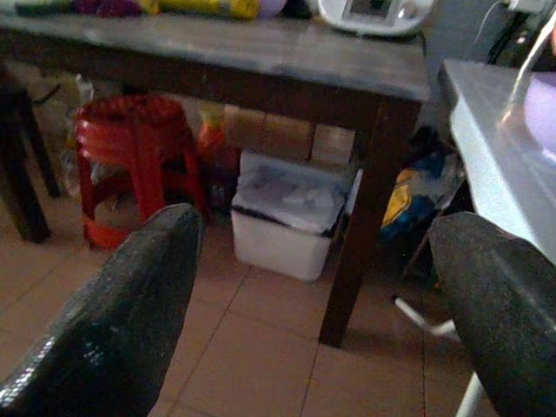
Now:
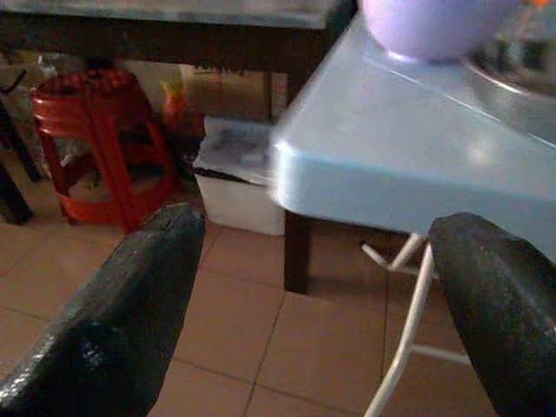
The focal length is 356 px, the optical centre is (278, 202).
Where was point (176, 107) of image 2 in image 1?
[212, 138]
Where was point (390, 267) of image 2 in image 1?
[436, 330]
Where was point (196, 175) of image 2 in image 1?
[232, 211]
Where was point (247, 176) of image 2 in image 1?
[287, 219]
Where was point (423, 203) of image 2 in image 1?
out of view
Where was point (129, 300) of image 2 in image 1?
on the gripper
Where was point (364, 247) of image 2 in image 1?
[398, 301]
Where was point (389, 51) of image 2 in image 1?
[546, 150]
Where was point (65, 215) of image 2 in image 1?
[86, 239]
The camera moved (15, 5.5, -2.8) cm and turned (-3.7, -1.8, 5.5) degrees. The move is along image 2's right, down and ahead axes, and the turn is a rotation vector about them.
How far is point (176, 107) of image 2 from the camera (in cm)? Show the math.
In image 1: (212, 138)
Lens distortion: small
With the camera's turn undone = (212, 138) rotated by (3.7, 1.8, -5.5) degrees = (216, 121)
Disparity in x = 216 - 176 = 40 px
Pixels from centre = 216 - 278 = -62 px
Depth = (focal length × move right - pixels from centre × move ahead) / disparity = (356 × 15 - (-62) × (-2.8)) / 40 = (5340 - 173.6) / 40 = 5166.4 / 40 = 129.2 cm
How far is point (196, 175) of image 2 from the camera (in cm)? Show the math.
In image 1: (232, 211)
Lens distortion: small
With the camera's turn undone = (232, 211) rotated by (3.7, 1.8, -5.5) degrees = (243, 192)
Disparity in x = 243 - 196 = 47 px
Pixels from centre = 243 - 278 = -35 px
Depth = (focal length × move right - pixels from centre × move ahead) / disparity = (356 × 15 - (-35) × (-2.8)) / 47 = (5340 - 98) / 47 = 5242 / 47 = 111.5 cm
